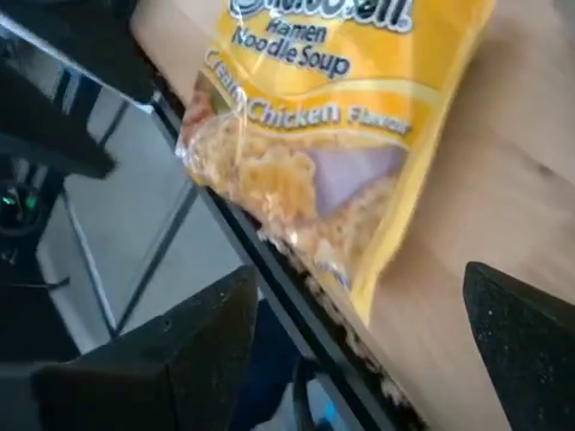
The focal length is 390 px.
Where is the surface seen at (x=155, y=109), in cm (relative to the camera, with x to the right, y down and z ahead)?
(-9.9, -8.0, 30.6)

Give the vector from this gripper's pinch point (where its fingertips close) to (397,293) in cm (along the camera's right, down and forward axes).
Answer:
(2.2, 1.2, 4.3)

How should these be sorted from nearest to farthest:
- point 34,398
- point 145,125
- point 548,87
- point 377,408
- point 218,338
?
point 34,398
point 218,338
point 548,87
point 377,408
point 145,125

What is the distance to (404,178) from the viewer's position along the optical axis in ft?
0.435

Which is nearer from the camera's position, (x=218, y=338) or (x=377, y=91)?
(x=218, y=338)

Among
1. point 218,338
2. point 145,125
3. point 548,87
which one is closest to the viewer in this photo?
point 218,338

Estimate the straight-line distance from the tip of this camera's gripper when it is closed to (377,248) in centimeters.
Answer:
3.2

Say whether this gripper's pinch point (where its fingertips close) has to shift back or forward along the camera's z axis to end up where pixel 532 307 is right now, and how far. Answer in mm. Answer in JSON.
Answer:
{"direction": "back", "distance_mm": 37}

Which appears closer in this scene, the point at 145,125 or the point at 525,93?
the point at 525,93

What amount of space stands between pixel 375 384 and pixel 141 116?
0.267m

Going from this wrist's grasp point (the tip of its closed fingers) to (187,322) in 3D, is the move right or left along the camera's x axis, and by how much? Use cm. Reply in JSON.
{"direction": "left", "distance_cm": 4.0}

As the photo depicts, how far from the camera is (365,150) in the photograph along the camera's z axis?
5.50 inches

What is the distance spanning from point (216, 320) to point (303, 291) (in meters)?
0.112

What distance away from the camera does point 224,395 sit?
0.261ft

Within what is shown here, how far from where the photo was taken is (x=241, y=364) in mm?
90

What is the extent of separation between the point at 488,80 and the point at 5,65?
0.184m

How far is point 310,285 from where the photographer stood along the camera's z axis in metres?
0.183

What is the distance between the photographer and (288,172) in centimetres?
16.1

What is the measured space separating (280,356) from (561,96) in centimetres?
15.3

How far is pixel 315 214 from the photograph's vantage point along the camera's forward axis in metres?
0.153

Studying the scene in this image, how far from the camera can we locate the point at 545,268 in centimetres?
11.4

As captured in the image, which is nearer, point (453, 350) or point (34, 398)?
point (34, 398)

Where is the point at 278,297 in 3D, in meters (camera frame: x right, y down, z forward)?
(-0.004, 0.040, 0.194)

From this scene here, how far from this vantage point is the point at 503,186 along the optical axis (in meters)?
0.125

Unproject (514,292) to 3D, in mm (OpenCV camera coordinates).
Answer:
(48, 16, 78)

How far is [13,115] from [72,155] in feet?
0.075

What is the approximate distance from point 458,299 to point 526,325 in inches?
2.43
